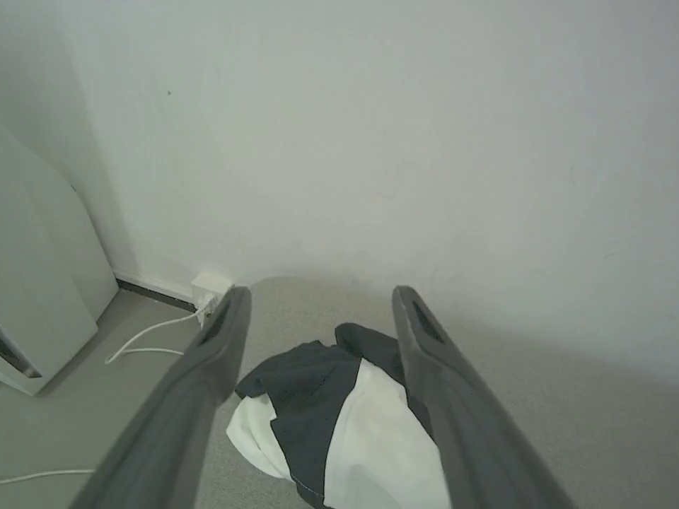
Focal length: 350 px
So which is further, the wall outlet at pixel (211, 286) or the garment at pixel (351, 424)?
Farther: the wall outlet

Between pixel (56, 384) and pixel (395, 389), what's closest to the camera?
Pixel (395, 389), I think.

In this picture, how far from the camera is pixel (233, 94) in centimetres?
Approximately 53.4 centimetres.

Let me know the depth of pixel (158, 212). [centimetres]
Its depth is about 74.1 centimetres.

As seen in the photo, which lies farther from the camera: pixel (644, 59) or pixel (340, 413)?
Pixel (644, 59), I'd say.

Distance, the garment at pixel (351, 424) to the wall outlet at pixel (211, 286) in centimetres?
63.4 centimetres or so.

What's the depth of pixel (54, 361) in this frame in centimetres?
The camera is 76.9 centimetres from pixel (54, 361).

